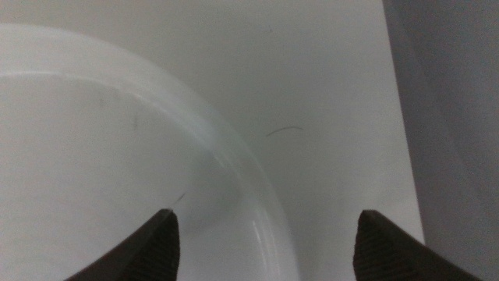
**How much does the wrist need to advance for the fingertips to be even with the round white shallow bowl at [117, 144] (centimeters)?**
About 2.2 cm

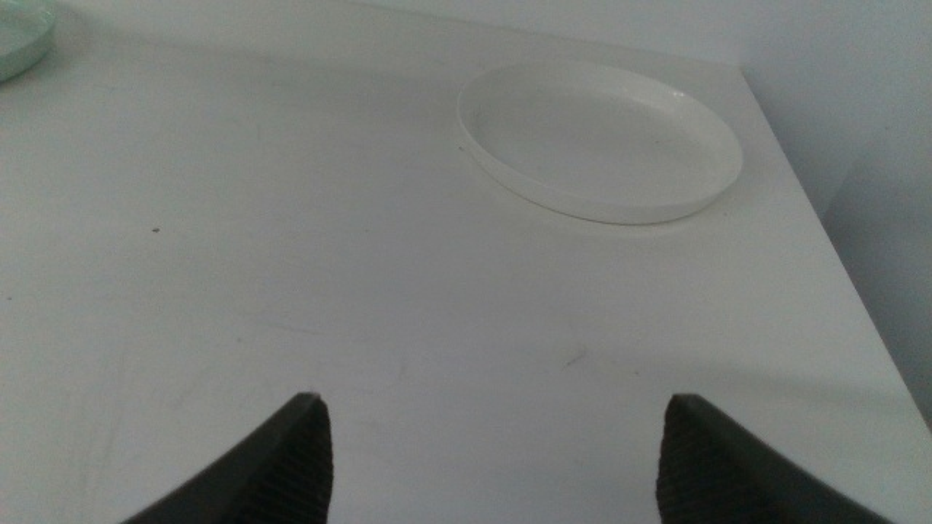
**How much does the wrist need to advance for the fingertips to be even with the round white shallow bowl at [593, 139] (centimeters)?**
About 34.8 cm

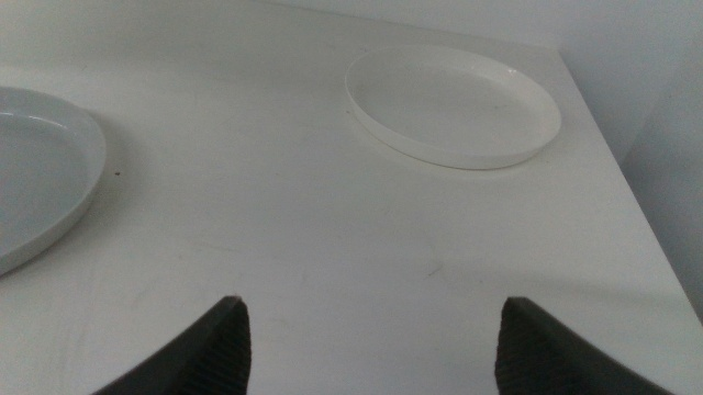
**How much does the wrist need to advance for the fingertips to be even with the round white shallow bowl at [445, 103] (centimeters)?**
About 34.9 cm

